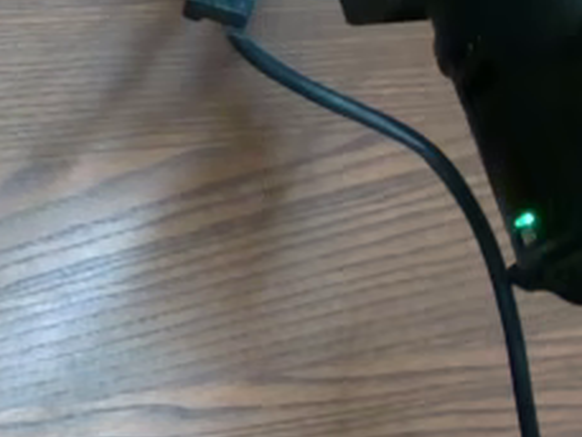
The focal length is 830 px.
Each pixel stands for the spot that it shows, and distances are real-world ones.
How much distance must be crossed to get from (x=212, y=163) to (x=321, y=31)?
10.2 cm

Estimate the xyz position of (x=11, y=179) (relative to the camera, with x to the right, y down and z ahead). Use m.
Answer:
(-0.136, -0.020, 0.388)

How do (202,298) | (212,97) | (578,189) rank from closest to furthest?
(578,189) < (202,298) < (212,97)

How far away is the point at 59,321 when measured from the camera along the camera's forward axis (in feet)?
1.255

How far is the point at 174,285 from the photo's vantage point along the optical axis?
1.342ft

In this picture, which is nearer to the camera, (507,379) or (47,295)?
(47,295)

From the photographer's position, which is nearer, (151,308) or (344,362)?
(151,308)

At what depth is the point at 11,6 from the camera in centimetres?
40.8

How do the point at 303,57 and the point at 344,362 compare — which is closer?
the point at 344,362

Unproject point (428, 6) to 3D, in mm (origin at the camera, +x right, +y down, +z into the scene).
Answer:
(41, -66, 277)

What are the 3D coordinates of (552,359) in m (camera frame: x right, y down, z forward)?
(0.136, 0.077, 0.483)

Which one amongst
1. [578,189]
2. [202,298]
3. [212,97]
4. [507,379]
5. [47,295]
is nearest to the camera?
[578,189]

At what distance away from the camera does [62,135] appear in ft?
1.324

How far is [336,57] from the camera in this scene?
0.474m

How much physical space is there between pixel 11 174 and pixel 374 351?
20.6 cm

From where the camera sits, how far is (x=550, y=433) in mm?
472

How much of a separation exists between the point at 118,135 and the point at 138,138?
1.1 cm

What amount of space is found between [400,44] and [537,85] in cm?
26.2

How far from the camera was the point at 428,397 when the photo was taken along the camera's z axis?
1.473 feet

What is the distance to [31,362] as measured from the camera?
37.3 cm

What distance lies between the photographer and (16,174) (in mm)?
390

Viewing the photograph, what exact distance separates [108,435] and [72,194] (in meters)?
0.119

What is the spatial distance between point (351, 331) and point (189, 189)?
0.111 metres
